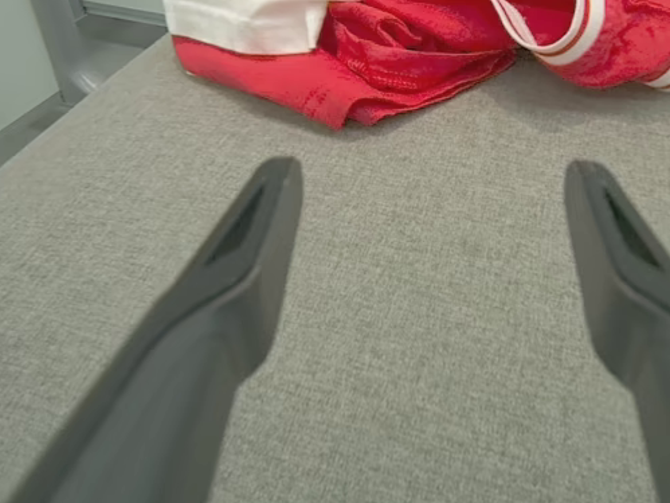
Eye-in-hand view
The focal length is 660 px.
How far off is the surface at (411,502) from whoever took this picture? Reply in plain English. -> Measured from the camera, the surface at (411,502) is 18.7 cm away.
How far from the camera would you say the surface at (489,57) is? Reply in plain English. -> The camera is separated from the surface at (489,57) by 30.0 cm.
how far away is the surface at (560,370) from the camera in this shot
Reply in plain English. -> The surface at (560,370) sits 20.3 cm from the camera.
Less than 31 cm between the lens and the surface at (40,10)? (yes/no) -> no
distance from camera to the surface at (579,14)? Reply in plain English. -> In camera coordinates, the surface at (579,14) has a depth of 24.1 cm.
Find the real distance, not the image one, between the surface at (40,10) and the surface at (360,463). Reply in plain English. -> The segment joining the surface at (40,10) and the surface at (360,463) has a length of 73.9 cm.
